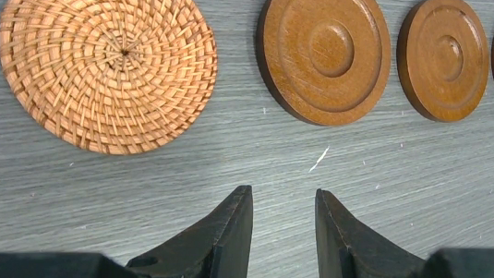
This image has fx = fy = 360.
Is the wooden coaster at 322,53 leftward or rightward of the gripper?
Right
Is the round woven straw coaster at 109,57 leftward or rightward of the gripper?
Left
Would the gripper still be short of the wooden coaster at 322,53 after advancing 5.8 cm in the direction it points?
Yes
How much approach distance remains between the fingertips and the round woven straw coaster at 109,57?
Approx. 7.8 cm
